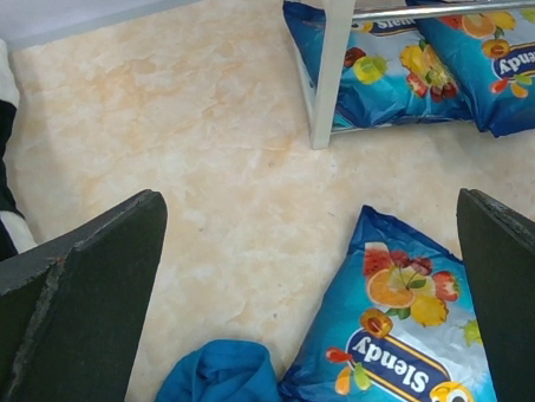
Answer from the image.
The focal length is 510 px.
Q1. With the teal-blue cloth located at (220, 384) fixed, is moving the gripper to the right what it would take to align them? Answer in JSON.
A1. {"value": false}

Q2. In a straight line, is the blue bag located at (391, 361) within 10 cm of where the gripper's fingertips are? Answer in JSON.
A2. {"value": false}

